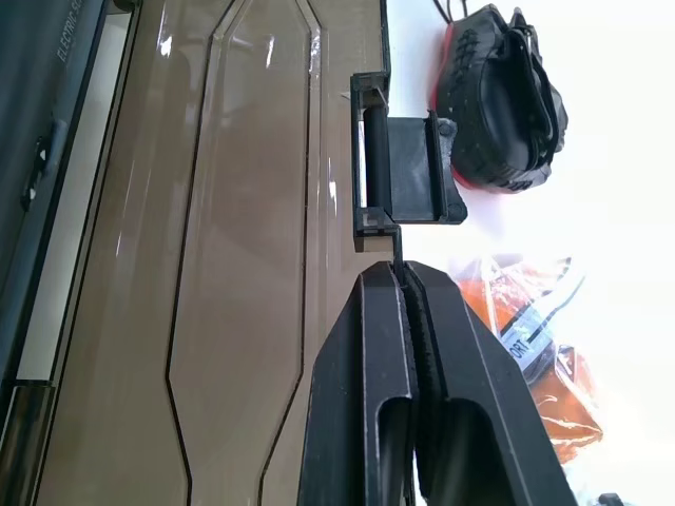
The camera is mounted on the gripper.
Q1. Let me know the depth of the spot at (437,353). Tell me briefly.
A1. From the viewpoint of this photo, the spot at (437,353) is 63 millimeters away.

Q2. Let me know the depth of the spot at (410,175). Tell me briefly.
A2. From the viewpoint of this photo, the spot at (410,175) is 113 millimeters away.

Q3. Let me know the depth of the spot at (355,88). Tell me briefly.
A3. From the viewpoint of this photo, the spot at (355,88) is 122 millimeters away.

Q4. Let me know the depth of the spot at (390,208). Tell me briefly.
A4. From the viewpoint of this photo, the spot at (390,208) is 109 millimeters away.

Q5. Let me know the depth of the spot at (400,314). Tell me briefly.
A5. From the viewpoint of this photo, the spot at (400,314) is 70 millimeters away.

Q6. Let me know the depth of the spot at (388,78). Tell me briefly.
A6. From the viewpoint of this photo, the spot at (388,78) is 123 millimeters away.

